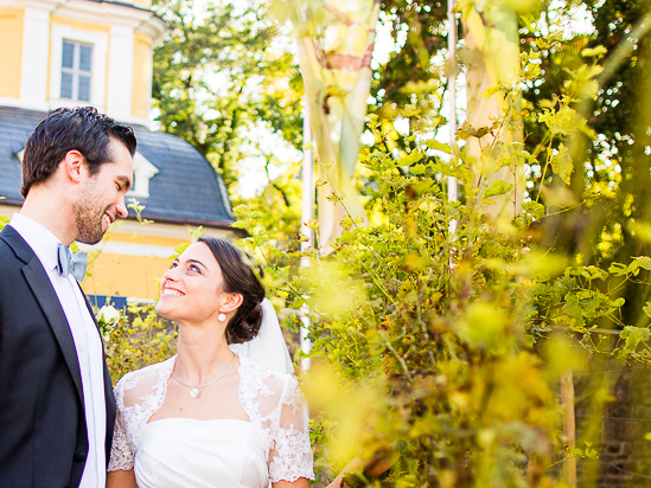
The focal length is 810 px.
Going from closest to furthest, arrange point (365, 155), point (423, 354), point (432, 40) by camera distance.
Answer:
point (423, 354), point (365, 155), point (432, 40)

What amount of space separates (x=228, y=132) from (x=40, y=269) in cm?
2182

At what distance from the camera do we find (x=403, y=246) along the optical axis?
1.82 m

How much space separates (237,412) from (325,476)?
2.97ft

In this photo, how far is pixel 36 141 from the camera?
2.34 meters

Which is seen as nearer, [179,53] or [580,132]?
[580,132]

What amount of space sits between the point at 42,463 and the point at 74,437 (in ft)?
0.37

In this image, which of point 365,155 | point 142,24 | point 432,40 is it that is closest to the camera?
point 365,155

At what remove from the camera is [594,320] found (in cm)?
211

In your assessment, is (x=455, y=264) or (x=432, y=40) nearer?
(x=455, y=264)

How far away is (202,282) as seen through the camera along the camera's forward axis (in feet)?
8.85

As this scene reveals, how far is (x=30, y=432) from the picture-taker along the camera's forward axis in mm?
1870

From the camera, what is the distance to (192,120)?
23.5m

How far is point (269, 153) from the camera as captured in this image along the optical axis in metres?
23.1

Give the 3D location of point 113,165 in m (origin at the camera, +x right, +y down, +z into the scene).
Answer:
(-0.63, -0.24, 2.35)

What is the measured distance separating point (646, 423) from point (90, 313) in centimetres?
922

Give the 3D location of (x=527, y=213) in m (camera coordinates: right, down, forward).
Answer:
(0.45, -0.07, 1.95)

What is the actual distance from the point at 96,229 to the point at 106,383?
460mm

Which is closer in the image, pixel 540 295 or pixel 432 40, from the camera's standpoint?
pixel 540 295

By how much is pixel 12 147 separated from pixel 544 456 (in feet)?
56.1

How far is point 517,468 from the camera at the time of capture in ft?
4.70

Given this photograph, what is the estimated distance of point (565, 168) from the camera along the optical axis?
1.87m

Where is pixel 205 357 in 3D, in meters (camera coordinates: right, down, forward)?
(-0.41, 0.39, 2.76)
